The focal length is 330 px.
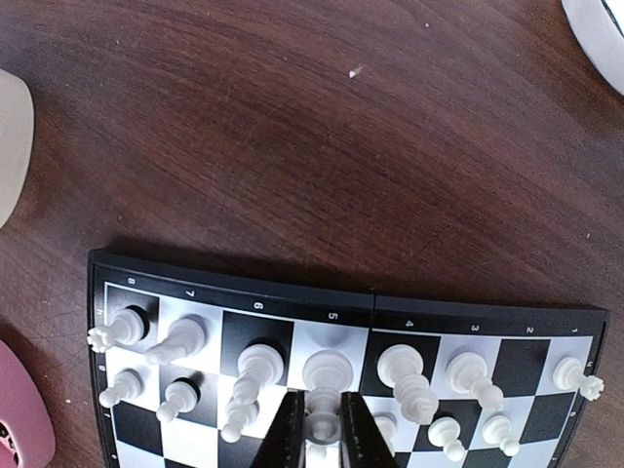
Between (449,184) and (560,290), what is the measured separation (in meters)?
0.09

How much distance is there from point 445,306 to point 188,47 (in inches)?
7.27

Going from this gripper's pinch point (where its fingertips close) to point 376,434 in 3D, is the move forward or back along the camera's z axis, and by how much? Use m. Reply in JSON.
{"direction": "back", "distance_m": 0.025}

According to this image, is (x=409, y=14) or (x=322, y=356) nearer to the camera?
(x=322, y=356)

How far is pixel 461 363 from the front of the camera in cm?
12.6

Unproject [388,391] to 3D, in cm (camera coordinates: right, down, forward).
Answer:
(3.2, 7.2, 13.4)

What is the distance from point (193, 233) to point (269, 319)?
0.06 meters

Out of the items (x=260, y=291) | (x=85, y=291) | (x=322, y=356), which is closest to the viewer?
(x=322, y=356)

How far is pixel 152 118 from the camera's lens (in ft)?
0.51

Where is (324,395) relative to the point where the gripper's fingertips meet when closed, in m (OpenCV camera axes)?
(0.001, -0.004, 0.001)

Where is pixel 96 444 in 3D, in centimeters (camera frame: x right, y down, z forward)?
(-15.1, 14.5, 15.8)

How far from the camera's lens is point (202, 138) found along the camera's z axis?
15.3 centimetres

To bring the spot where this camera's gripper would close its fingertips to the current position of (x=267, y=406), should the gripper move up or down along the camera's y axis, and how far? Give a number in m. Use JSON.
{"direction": "down", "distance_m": 0.025}

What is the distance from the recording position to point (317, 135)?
151 millimetres

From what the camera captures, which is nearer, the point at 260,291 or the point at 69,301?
the point at 260,291

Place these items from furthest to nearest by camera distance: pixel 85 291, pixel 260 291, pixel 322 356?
1. pixel 85 291
2. pixel 260 291
3. pixel 322 356

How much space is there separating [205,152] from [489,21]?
17.5 centimetres

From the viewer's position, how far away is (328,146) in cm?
15.1

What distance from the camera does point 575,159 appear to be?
0.14 metres

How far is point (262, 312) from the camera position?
136mm

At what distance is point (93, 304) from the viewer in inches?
5.47

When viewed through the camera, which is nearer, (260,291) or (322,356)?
(322,356)

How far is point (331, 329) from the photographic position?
0.442 ft

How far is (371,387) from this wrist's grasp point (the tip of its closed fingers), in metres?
0.05

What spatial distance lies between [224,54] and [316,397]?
163 mm

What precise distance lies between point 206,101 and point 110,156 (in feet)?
0.20

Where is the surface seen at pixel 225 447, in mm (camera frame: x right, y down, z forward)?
(-46, 108, 137)
